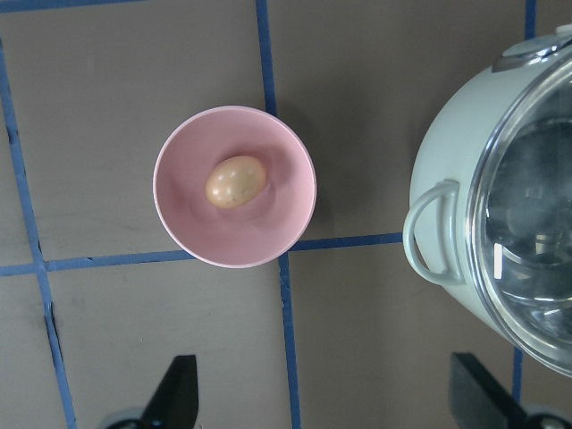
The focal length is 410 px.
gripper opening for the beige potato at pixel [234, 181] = 0.06 meters
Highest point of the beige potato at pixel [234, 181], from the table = 0.04 meters
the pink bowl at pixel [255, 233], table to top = 0.05 meters
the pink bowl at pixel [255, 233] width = 0.13 meters
